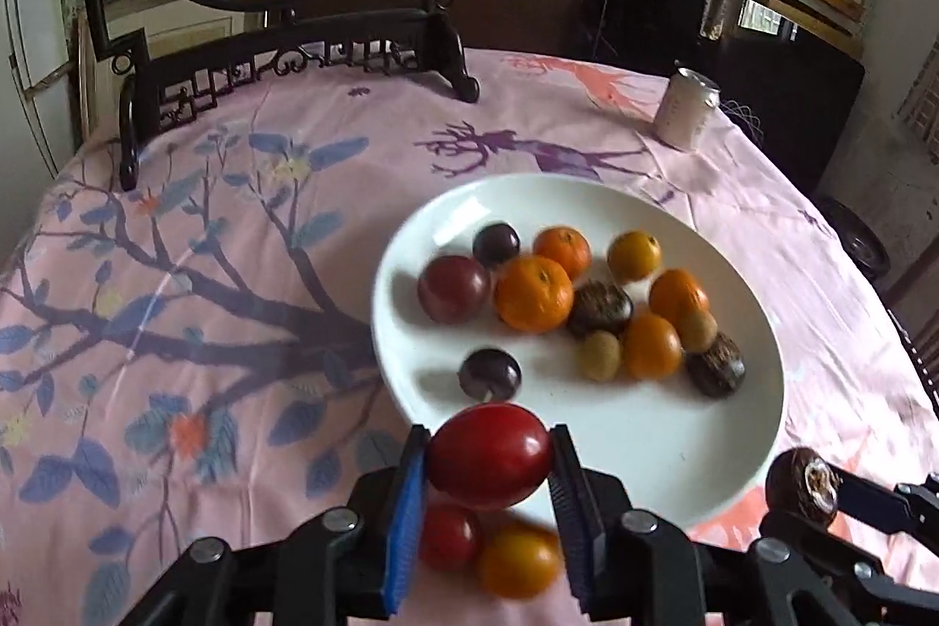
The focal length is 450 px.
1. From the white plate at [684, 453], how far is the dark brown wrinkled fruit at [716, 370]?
54 millimeters
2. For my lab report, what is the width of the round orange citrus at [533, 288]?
43 millimeters
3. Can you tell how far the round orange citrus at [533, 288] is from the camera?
239 millimeters
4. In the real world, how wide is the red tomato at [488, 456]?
29 millimeters
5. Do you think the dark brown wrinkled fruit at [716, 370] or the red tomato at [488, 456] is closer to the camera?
The red tomato
